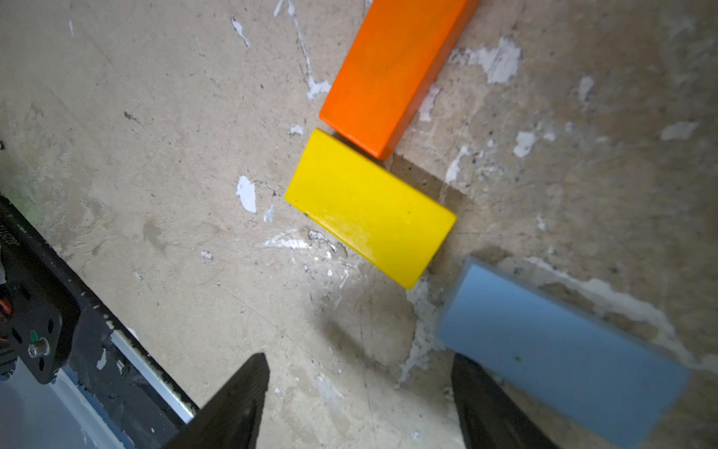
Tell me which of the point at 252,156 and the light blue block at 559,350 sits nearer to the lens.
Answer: the light blue block at 559,350
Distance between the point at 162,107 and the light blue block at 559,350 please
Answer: around 8.1 inches
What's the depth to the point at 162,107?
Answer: around 5.5 inches
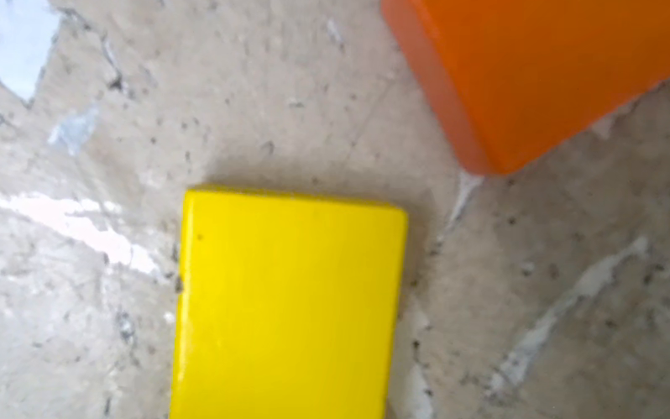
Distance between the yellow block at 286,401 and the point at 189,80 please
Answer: around 1.9 inches
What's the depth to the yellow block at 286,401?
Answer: around 3.1 inches
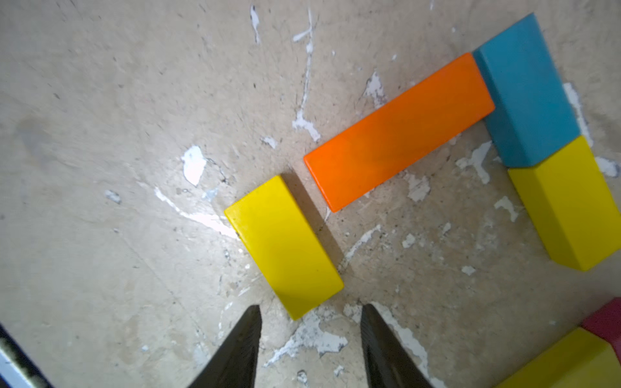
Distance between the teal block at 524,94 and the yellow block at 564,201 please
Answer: around 2.1 inches
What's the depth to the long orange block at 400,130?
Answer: around 4.0 inches
